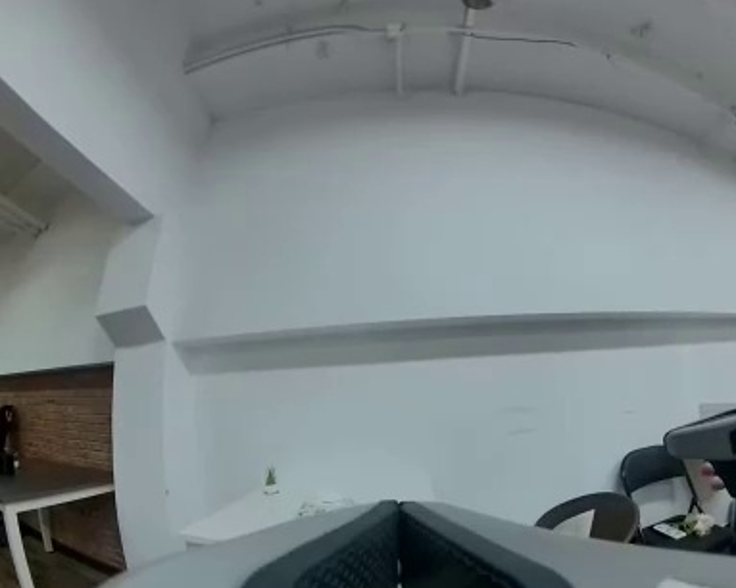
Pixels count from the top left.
What's the distance to the surface at (404, 248) from the camera position?
[A] 8.2 ft
[B] 4.6 ft
Answer: B
Let me know the depth of the surface at (147, 298).
[A] 1.9 ft
[B] 6.2 ft
[C] 2.9 ft
[D] 4.2 ft
Answer: D
What depth does the camera see the surface at (613, 498) at?
[A] 5.1 ft
[B] 2.5 ft
[C] 0.6 ft
[D] 1.3 ft
Answer: B
distance from the surface at (612, 214) to the surface at (268, 333)?
[A] 0.6 ft
[B] 3.0 ft
[C] 1.4 ft
[D] 6.6 ft
Answer: D
How far is the surface at (612, 214) from where the picture was taken?
[A] 7.1 ft
[B] 11.2 ft
[C] 4.5 ft
[D] 17.6 ft
Answer: C
